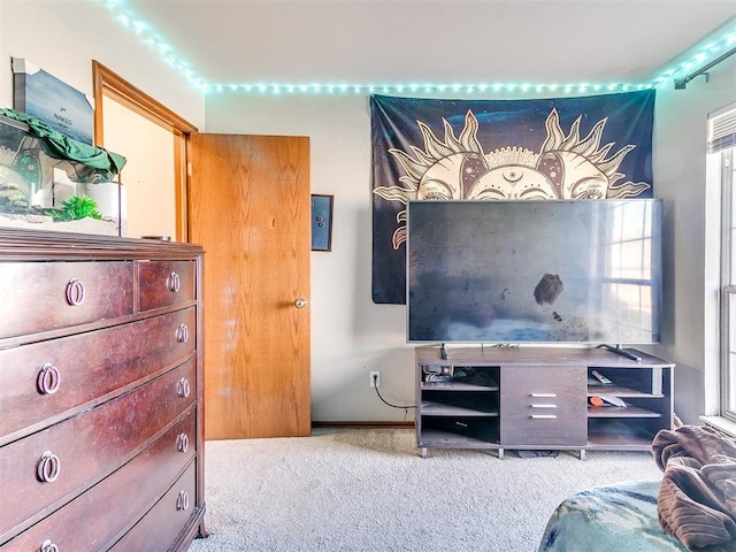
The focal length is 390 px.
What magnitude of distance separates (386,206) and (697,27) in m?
1.91

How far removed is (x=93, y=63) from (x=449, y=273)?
2075 mm

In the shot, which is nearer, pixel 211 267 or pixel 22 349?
pixel 22 349

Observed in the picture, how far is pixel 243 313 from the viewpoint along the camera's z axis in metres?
2.58

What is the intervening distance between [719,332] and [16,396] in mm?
3112

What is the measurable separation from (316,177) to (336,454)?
6.05 ft

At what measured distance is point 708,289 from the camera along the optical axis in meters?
2.25

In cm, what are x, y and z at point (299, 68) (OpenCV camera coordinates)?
(-43, -130, 243)

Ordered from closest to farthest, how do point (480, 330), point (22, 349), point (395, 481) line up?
point (22, 349) → point (395, 481) → point (480, 330)

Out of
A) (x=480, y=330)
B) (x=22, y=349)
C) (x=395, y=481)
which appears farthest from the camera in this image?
(x=480, y=330)

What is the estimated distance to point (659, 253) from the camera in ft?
7.88

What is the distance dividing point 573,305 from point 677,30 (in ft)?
5.14

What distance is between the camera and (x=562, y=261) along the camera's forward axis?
242cm

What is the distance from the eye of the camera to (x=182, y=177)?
8.43ft

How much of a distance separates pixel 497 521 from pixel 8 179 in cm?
226

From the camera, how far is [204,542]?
164cm

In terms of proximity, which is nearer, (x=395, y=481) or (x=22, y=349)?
(x=22, y=349)

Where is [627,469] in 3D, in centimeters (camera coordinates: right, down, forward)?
(147, 110, 219)

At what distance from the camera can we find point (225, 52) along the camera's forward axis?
7.37 ft

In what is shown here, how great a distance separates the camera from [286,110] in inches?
108

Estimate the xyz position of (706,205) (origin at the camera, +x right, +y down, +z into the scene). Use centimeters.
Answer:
(197, -41, 225)

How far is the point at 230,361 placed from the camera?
8.45 ft

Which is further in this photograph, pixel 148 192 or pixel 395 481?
pixel 148 192
